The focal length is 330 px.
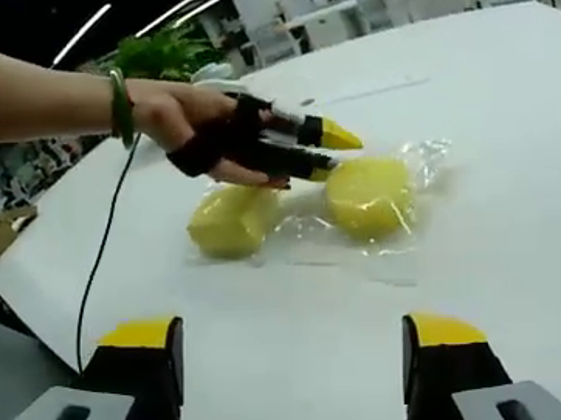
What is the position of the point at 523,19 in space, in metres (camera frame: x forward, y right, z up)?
(0.555, 0.620, 0.469)

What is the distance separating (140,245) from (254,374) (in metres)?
0.319

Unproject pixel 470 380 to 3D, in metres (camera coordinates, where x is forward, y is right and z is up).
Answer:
(0.066, 0.048, -0.046)

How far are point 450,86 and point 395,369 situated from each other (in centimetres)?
43.4

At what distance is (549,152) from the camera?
23.7 cm

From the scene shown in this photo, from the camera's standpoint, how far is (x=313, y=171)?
32.8 cm

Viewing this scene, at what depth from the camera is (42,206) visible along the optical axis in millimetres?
1234

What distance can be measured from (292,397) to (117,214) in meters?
0.569

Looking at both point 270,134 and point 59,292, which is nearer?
point 270,134

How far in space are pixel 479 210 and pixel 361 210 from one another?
0.103 meters

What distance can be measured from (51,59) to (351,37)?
518.6 centimetres

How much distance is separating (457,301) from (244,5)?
5717 millimetres

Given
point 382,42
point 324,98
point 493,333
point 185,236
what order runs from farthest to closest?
point 382,42, point 324,98, point 185,236, point 493,333

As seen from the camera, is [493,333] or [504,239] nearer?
[493,333]

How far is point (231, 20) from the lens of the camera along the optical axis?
4.847 metres

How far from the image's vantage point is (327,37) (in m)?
2.911

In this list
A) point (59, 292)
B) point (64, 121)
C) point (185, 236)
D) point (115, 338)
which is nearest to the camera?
point (115, 338)

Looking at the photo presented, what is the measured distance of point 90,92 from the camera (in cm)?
23.1

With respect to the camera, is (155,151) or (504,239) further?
(155,151)

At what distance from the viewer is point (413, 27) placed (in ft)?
2.841

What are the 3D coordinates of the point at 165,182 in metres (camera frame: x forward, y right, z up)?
(0.642, -0.237, 0.054)

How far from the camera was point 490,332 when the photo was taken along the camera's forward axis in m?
0.161

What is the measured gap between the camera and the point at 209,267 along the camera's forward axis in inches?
13.67
